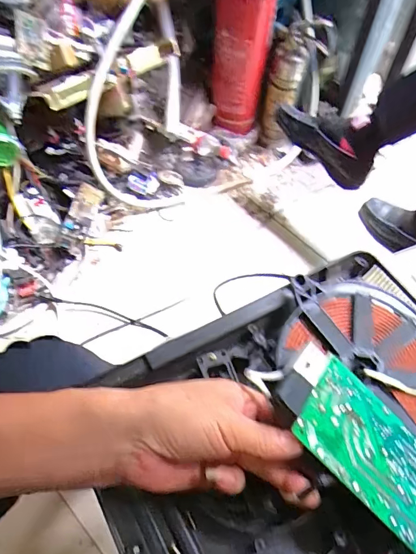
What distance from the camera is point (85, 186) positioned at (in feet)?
3.445

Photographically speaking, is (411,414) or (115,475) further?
(411,414)

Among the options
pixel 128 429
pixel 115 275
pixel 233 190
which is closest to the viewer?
pixel 128 429

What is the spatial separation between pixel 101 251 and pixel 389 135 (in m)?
0.728

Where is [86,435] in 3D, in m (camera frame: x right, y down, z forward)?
(-0.081, 0.106, 0.274)

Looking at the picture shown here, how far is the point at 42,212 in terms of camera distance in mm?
1041

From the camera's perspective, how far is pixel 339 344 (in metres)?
0.373

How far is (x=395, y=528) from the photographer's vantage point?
27.4cm

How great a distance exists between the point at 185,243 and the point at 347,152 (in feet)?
1.585

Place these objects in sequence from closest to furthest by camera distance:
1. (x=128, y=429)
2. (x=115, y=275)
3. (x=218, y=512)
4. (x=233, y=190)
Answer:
(x=128, y=429) < (x=218, y=512) < (x=115, y=275) < (x=233, y=190)

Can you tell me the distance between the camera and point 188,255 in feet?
3.807

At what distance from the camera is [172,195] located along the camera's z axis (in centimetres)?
118.2

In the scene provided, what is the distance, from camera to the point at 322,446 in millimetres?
284

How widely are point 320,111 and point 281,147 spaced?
192mm

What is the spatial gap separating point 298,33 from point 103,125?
1.821ft

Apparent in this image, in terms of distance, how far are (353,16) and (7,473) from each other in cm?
133.8

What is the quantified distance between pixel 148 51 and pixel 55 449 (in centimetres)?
99.1

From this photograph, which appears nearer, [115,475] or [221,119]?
[115,475]

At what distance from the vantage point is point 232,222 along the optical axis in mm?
1174

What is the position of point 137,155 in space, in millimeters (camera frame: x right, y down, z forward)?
(-192, -334, 1160)

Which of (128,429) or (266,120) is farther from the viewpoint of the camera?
(266,120)

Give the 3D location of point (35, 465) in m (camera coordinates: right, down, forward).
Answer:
(-0.114, 0.125, 0.272)

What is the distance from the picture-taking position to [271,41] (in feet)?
3.721
